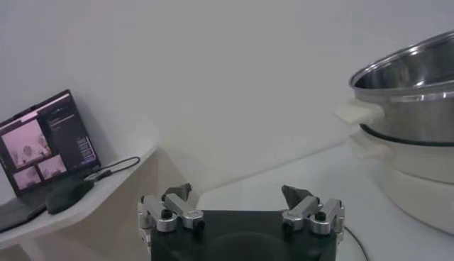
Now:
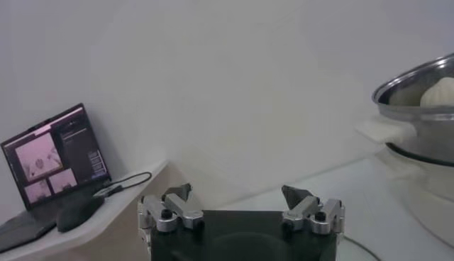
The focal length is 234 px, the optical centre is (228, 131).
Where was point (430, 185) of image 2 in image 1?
[397, 163]
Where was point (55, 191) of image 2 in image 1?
[45, 178]
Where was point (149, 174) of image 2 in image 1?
[137, 159]
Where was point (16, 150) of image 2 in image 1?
[3, 137]
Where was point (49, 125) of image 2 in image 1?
[35, 111]
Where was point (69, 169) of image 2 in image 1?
[58, 156]
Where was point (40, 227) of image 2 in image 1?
[30, 210]
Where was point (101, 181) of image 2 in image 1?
[91, 167]
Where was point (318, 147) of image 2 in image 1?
[302, 132]
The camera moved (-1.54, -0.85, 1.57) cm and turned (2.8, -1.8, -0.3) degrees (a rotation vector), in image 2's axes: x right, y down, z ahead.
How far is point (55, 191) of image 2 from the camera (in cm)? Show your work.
In image 1: (45, 178)
Lens distortion: small
Corrected for the turn = (45, 178) rotated by (-2.8, 1.8, 0.3) degrees = (54, 188)
Shift in y = 188 - 191 = -3 px, too small to triangulate
Estimated depth ≈ 75.6 cm
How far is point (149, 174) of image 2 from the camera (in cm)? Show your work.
In image 1: (137, 159)
Lens distortion: small
Corrected for the turn = (137, 159) rotated by (-2.8, 1.8, 0.3) degrees = (145, 170)
Shift in x = 145 - 149 = -4 px, too small to triangulate
Estimated depth ≈ 59.7 cm
